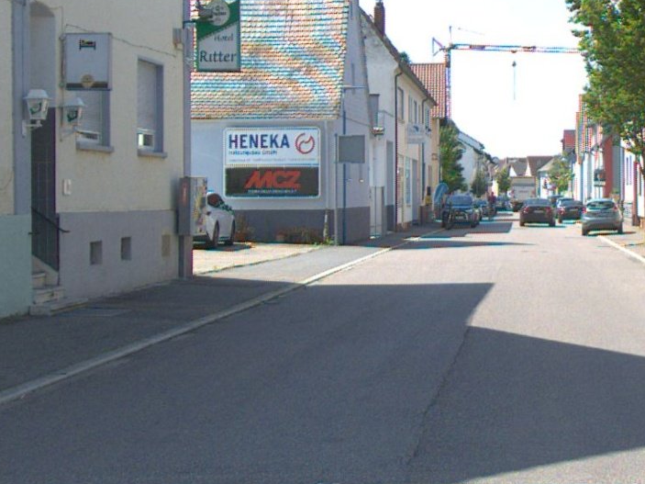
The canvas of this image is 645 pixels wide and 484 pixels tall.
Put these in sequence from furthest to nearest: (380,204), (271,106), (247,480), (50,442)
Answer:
(380,204) > (271,106) > (50,442) > (247,480)

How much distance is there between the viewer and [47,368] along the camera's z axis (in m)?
14.2

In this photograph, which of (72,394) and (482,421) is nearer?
(482,421)

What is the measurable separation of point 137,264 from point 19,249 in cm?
543

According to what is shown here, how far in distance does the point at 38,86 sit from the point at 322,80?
27212 millimetres

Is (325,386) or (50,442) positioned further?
(325,386)

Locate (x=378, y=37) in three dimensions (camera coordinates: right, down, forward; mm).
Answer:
(2468, -8539, 64654)

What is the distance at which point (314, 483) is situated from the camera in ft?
27.1

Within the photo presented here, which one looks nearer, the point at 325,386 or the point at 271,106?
the point at 325,386

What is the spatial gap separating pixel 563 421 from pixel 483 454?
1.41 metres

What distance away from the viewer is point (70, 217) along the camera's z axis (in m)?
21.6

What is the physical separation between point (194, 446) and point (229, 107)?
38.6m

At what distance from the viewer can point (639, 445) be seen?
9.34 m

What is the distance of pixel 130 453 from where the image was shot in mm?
9462

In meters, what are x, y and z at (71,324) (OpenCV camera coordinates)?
(-3.11, 0.97, 18.67)

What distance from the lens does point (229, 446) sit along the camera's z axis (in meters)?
9.60

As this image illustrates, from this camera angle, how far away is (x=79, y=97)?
21449 millimetres

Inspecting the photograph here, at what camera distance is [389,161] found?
6413 cm

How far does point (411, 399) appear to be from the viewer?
37.8 feet

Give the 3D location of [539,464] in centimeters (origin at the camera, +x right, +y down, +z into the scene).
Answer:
(128, 125, 871)

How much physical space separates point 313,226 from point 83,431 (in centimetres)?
3686

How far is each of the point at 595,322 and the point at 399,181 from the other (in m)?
50.6

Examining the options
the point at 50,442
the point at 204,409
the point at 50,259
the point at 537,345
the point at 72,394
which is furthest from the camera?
the point at 50,259
